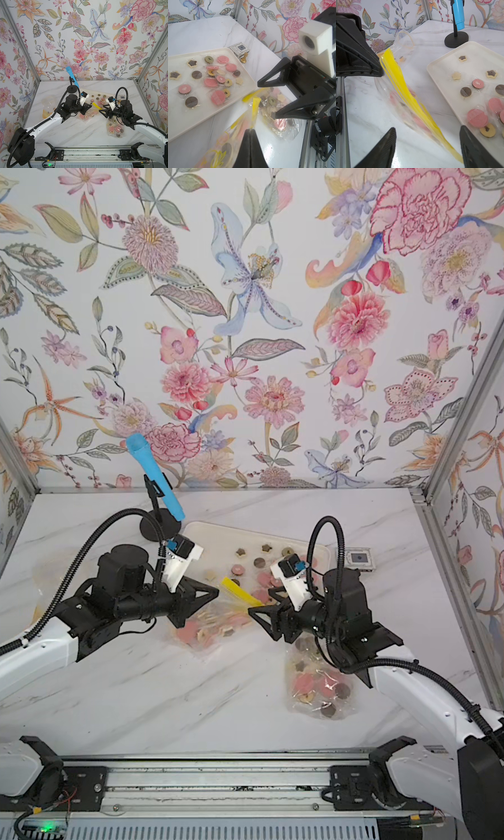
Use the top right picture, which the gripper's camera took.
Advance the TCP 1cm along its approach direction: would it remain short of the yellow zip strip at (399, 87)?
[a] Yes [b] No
[a] Yes

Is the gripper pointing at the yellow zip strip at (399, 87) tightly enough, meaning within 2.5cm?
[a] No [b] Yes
[a] No

